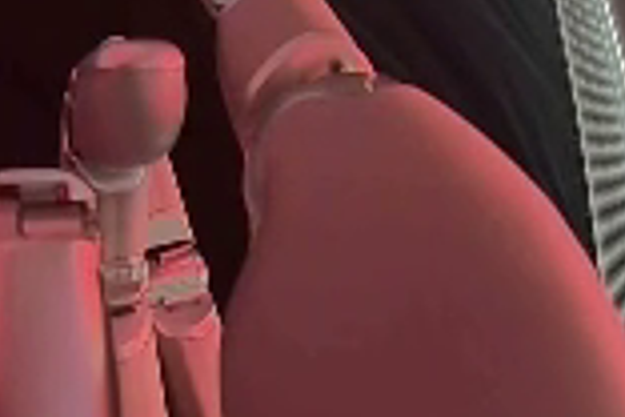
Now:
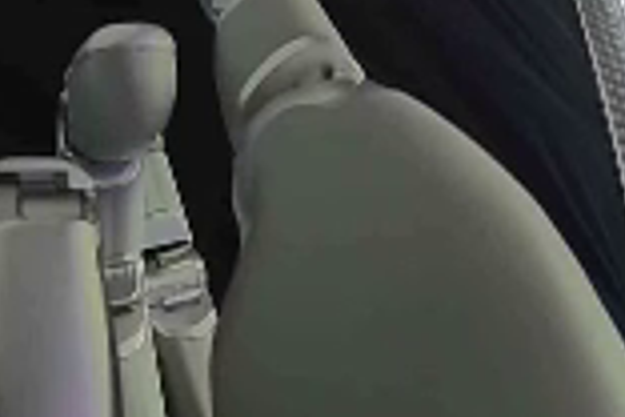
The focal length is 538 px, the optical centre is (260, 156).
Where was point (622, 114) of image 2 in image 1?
[586, 77]
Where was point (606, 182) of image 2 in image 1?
[566, 142]
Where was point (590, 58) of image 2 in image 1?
[558, 17]
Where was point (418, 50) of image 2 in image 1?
out of view
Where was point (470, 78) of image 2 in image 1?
[434, 22]
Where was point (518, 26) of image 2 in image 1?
out of view
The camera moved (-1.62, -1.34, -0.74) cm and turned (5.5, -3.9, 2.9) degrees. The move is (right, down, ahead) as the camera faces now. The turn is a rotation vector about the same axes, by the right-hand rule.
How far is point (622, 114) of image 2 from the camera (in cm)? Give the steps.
Same point in image 1: (586, 77)
Lens distortion: too large to triangulate
Depth by eye ≈ 175.0 cm
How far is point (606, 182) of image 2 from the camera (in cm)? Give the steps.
Same point in image 1: (566, 142)
Lens distortion: too large to triangulate
Depth by eye ≈ 154.1 cm
